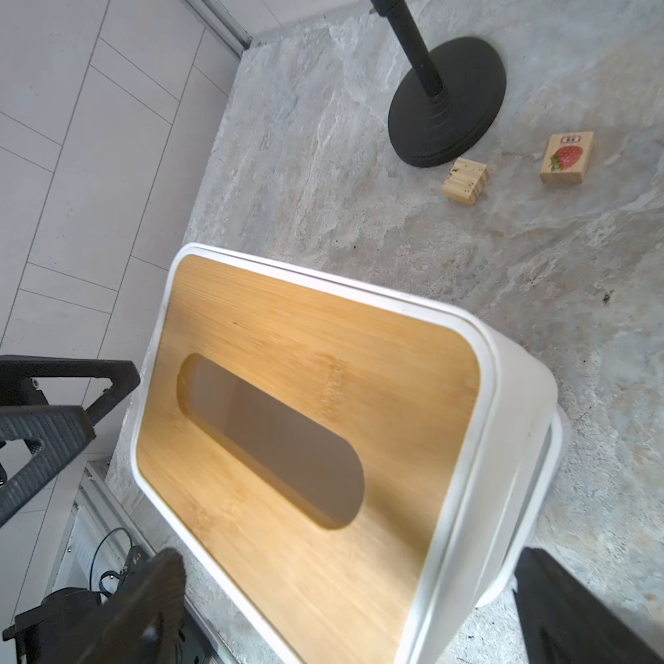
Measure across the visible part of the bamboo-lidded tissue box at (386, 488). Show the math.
True span ≈ 22.9 cm
Opposite edges: (130, 417), (531, 529)
Span in the image = √((531 − 130)² + (529 − 417)²) = 416 px
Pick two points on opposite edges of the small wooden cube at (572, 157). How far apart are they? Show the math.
True span ≈ 3.1 cm
Opposite edges: (546, 151), (588, 161)
Span in the image = √((588 − 546)² + (161 − 151)²) = 43 px
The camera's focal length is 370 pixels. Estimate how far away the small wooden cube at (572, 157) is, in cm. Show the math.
Depth = focal length × true span / span in the image = 370 × 3.1 / 43 = 26.7 cm
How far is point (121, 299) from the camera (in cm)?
63.8
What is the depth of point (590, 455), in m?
0.259
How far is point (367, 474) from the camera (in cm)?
11.8
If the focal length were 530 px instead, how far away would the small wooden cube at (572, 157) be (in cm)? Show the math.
Depth = focal length × true span / span in the image = 530 × 3.1 / 43 = 38.2 cm
